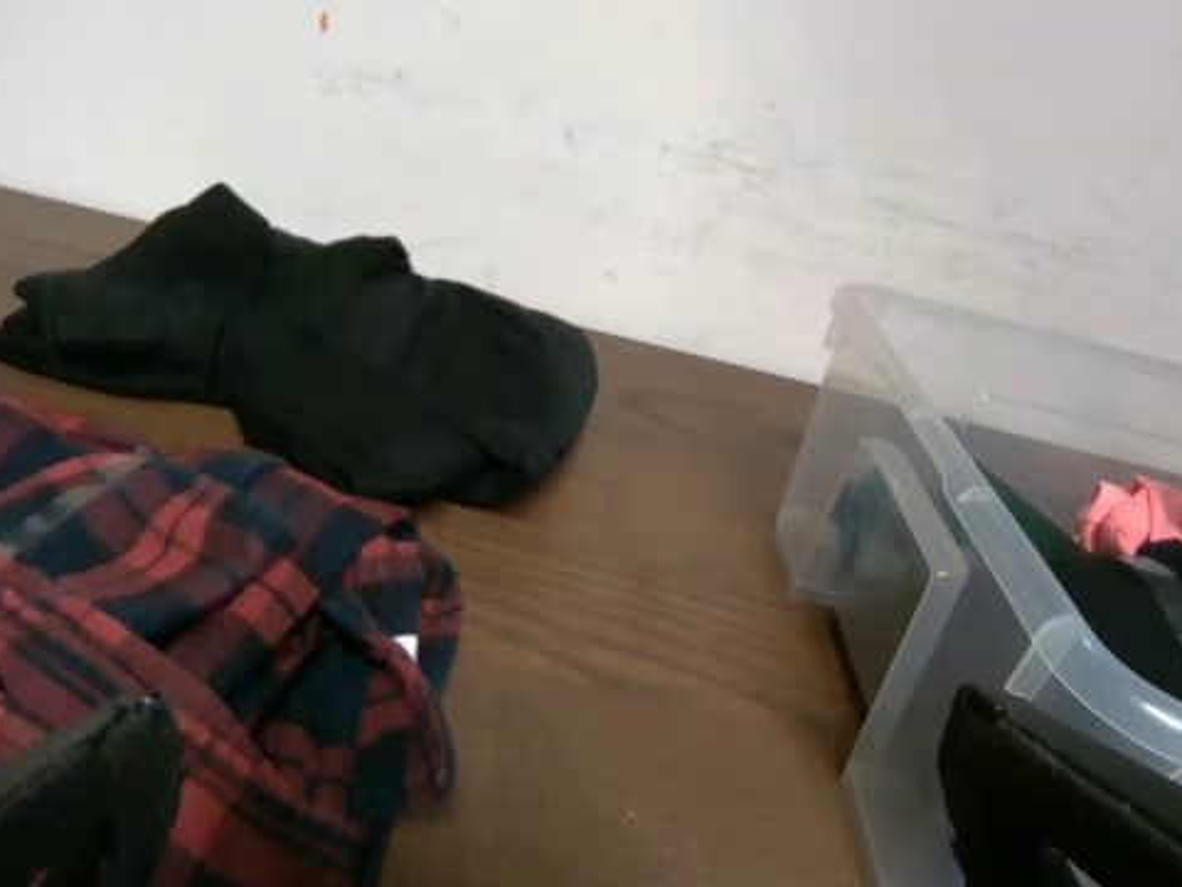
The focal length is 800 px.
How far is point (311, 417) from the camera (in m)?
0.374
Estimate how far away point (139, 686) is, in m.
0.196
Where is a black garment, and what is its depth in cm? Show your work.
Pixel: (400, 380)
Edge pixels: (101, 263), (573, 442)
Size in the image = √((573 - 101)² + (442 - 263)²) = 505 px
True size ≈ 25.9 cm
Depth = focal length × true size / size in the image = 800 × 25.9 / 505 = 41.0 cm
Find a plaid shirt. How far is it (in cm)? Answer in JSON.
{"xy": [16, 570], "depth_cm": 23.8}
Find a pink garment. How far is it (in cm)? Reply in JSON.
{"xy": [1138, 516], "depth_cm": 39.9}
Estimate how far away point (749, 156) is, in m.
0.548
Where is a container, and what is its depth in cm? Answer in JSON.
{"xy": [959, 390], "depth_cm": 40.2}
